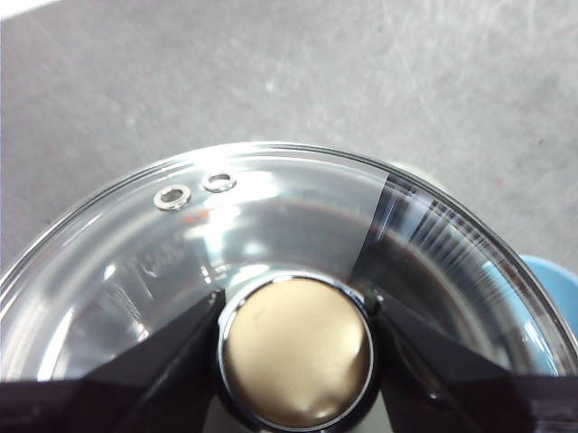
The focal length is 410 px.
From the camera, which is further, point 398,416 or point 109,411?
point 398,416

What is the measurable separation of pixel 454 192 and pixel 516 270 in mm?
266

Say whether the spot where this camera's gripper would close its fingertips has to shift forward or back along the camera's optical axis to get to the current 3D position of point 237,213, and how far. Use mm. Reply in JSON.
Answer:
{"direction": "forward", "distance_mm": 52}

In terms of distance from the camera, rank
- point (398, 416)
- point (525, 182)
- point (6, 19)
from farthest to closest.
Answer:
point (6, 19) → point (525, 182) → point (398, 416)

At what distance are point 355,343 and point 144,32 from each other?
20.06 inches

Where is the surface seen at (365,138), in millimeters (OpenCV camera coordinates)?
(74, -84, 439)

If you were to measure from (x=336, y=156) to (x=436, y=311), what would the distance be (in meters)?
0.083

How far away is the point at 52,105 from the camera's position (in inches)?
16.63

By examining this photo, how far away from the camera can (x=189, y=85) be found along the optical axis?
1.498 feet

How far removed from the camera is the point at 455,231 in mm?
171

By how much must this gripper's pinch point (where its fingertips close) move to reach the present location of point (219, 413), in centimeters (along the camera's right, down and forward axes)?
(-1.9, 2.3, -2.8)

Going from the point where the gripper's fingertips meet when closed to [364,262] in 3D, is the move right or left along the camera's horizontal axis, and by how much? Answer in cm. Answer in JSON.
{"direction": "right", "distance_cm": 3.1}

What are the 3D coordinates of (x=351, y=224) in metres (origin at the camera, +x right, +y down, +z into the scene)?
(0.026, 0.003, 0.186)

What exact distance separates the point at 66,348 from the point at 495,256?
16.7 cm

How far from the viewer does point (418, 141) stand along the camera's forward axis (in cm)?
44.2

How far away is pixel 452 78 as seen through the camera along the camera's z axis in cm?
50.1

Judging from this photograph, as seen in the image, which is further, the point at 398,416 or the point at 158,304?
the point at 158,304

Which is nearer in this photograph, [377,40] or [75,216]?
[75,216]

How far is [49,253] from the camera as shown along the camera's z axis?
0.159m

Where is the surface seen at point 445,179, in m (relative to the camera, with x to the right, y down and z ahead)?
(0.153, -0.039, 0.418)

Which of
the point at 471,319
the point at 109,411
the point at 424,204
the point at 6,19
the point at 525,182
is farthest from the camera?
the point at 6,19

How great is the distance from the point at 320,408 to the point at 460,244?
103 mm

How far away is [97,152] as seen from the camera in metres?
0.396

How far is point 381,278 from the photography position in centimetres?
18.0

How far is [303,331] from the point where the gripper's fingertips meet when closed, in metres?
0.033

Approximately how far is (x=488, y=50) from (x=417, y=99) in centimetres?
14.7

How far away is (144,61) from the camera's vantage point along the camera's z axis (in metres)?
0.470
